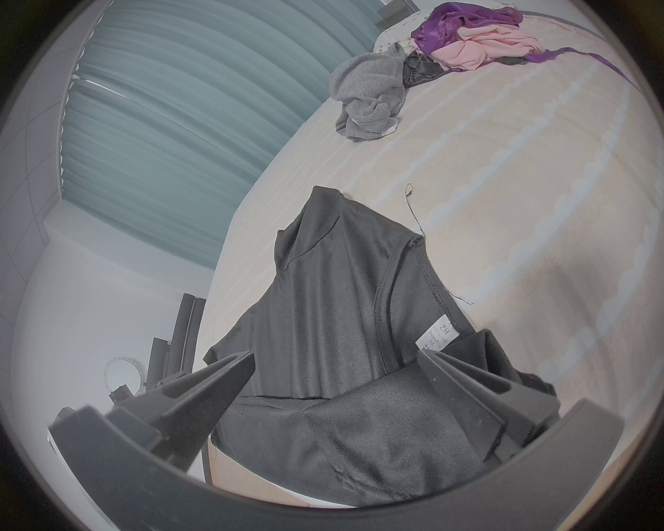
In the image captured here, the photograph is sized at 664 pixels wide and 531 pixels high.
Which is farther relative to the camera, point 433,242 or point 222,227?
point 222,227

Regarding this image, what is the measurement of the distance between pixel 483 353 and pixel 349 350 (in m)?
0.113

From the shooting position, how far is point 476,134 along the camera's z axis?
139 mm

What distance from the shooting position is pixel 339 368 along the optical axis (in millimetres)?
160

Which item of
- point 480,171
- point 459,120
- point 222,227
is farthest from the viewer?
point 222,227

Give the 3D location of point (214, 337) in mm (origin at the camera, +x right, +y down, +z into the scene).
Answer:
(-401, 246, 522)

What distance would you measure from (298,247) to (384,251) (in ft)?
0.498

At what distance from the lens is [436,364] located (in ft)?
0.230

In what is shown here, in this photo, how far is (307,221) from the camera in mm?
277

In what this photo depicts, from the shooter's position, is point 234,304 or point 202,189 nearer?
point 234,304

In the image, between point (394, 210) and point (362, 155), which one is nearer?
point (394, 210)

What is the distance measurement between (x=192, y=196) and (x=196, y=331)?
1.492 m

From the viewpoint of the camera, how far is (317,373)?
0.569 feet

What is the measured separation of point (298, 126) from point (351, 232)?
4.780 ft

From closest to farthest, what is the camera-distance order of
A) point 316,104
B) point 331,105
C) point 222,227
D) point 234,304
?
point 234,304, point 331,105, point 316,104, point 222,227

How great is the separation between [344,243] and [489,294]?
0.529ft

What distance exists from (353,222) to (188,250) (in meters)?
2.568

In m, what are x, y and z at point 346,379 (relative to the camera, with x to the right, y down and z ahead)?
(0.014, 0.105, 0.149)

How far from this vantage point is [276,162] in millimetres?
923

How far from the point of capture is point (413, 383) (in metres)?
0.108

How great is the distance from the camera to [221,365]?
71mm

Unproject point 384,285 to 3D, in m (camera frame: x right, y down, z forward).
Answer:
(0.048, 0.018, 0.160)

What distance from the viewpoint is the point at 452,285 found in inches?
4.84
